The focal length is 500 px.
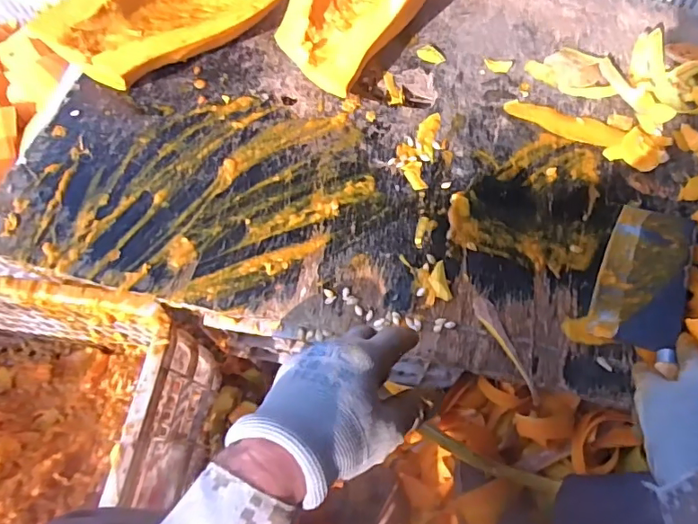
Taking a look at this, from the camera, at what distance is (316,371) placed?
315 mm

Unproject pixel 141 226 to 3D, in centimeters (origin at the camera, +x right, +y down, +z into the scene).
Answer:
(-22.5, -4.2, 57.4)

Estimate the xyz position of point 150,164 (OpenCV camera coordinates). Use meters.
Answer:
(-0.230, -0.118, 0.605)

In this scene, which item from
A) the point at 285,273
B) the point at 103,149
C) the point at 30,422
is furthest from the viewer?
the point at 30,422

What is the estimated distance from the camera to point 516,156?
1.947 ft

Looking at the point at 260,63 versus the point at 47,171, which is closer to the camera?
the point at 47,171

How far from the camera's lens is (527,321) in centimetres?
51.6

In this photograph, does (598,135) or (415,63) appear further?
(415,63)

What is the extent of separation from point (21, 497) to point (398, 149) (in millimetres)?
628

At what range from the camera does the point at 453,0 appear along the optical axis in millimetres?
712

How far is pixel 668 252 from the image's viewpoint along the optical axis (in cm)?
50.7

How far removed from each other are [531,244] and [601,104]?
0.790 ft

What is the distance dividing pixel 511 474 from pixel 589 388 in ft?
0.730

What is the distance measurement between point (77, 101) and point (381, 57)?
15.46 inches

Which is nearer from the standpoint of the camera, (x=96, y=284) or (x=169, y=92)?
(x=96, y=284)

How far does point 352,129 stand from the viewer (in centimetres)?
61.8

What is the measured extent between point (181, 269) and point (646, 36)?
0.659m

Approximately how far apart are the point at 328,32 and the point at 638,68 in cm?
42.8

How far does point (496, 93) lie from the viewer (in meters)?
0.632

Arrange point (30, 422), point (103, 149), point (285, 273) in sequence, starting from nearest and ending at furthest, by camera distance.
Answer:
point (285, 273) → point (103, 149) → point (30, 422)

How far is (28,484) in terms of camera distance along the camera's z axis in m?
0.690

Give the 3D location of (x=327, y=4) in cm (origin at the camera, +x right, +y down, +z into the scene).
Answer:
(-2.7, -34.6, 64.5)

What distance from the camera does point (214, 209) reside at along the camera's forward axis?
1.901ft
